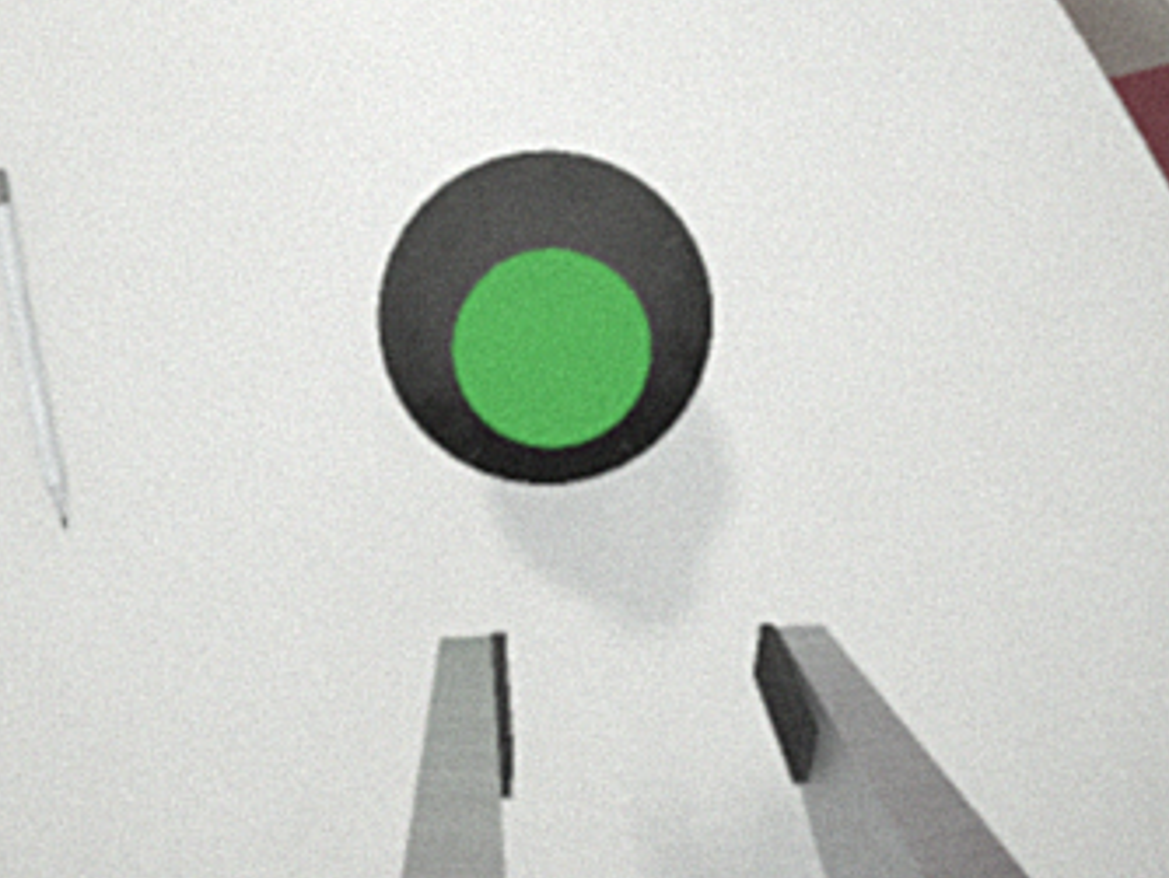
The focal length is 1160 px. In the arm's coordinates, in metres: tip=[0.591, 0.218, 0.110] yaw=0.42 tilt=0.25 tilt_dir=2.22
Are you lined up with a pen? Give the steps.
Pen: pixel (26, 337)
Where the gripper would land: (583, 454)
Error right in the image ≈ -0.172 m
Error up in the image ≈ 0.008 m
Image right, in the arm's axes = (cos(yaw), sin(yaw)) = (cos(0.42), sin(0.42)) = (0.913, 0.408)
Image up, in the arm's axes = (-sin(yaw), cos(yaw)) = (-0.408, 0.913)
Move = error right × image right + error up × image up = -0.172 × (0.913, 0.408) + 0.008 × (-0.408, 0.913) = (-0.160, -0.063) m
Target = tip + move = (0.591, 0.218) + (-0.160, -0.063) = (0.431, 0.155) m
Length of the move = √((-0.160)² + (-0.063)²) = 0.172 m
Lined up (within 0.02 m)? 0.172 ≥ 0.02, so no
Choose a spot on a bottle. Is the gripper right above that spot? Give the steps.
Bottle: pixel (544, 316)
Where the gripper would land: (583, 454)
Error right in the image ≈ -0.008 m
Error up in the image ≈ 0.029 m
Image right, in the arm's axes = (cos(yaw), sin(yaw)) = (cos(0.42), sin(0.42)) = (0.913, 0.408)
Image up, in the arm's axes = (-sin(yaw), cos(yaw)) = (-0.408, 0.913)
Move = error right × image right + error up × image up = -0.008 × (0.913, 0.408) + 0.029 × (-0.408, 0.913) = (-0.019, 0.023) m
Target = tip + move = (0.591, 0.218) + (-0.019, 0.023) = (0.572, 0.241) m
Length of the move = √((-0.019)² + 0.023²) = 0.030 m
Lined up (within 0.02 m)? 0.030 ≥ 0.02, so no
